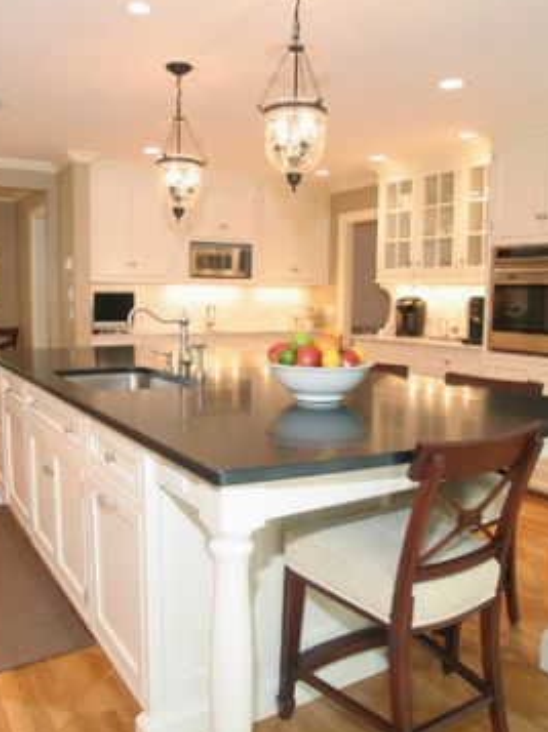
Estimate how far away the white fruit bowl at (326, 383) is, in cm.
202.5
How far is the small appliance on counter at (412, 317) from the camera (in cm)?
562.1
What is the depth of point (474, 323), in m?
4.949
